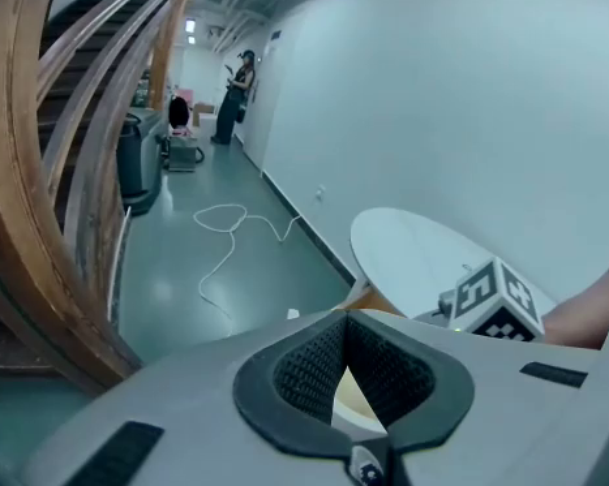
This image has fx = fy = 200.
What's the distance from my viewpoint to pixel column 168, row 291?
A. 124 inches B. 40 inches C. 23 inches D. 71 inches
B
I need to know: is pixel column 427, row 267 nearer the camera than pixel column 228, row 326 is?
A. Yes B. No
A
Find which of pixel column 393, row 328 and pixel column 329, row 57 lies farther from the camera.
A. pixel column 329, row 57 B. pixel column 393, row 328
A
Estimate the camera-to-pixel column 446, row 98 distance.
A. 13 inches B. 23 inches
B
